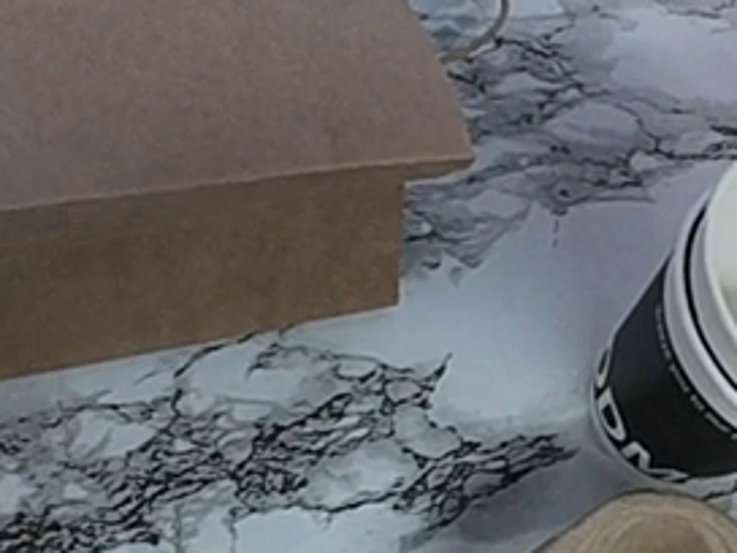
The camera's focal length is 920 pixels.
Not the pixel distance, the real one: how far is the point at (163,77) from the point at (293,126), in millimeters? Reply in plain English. The distance from the point at (163,77) to the point at (293,126) is 37 millimeters.
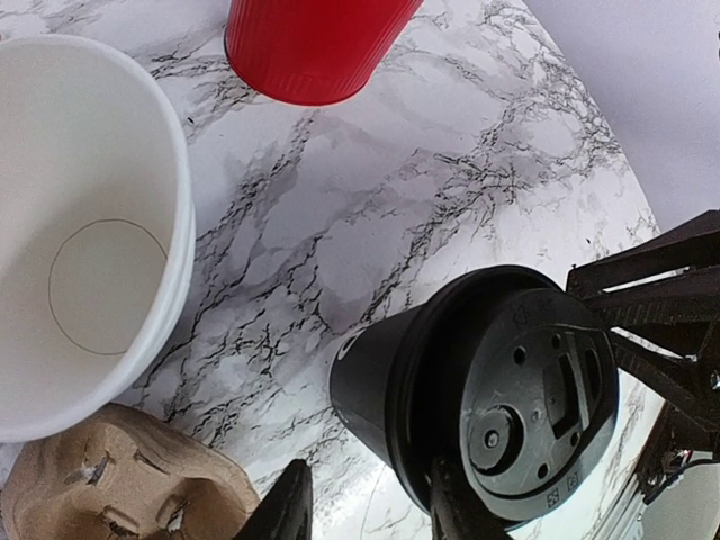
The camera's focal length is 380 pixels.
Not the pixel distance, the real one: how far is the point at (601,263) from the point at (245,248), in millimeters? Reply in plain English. The distance from the point at (601,263) to the point at (245,248) is 168 millimeters.
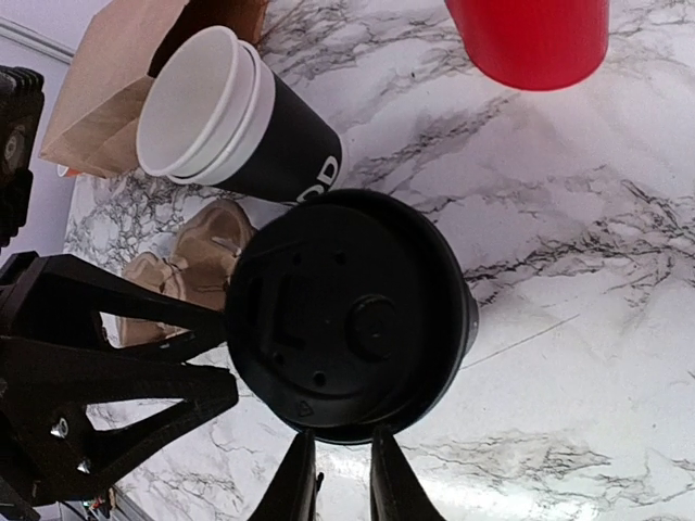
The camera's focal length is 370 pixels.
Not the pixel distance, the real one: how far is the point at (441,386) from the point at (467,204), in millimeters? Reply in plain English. The distance from the point at (441,386) to the point at (467,204) is 142 millimeters.
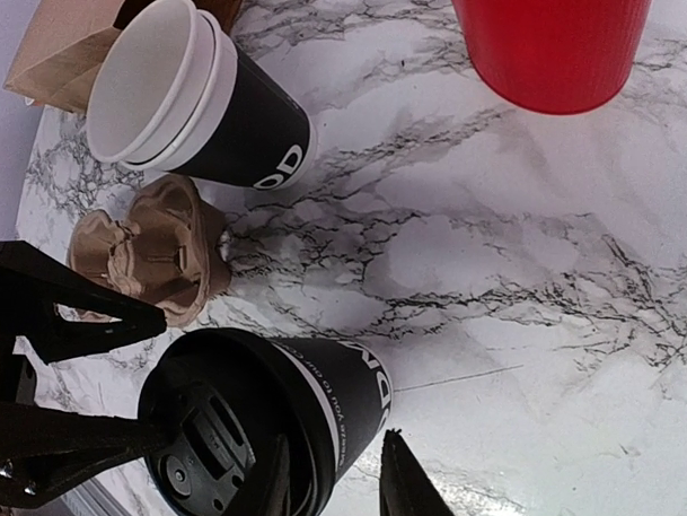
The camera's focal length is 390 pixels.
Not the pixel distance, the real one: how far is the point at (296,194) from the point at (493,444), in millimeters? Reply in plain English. The distance from the point at (296,194) to the point at (493,444) is 195 millimeters.
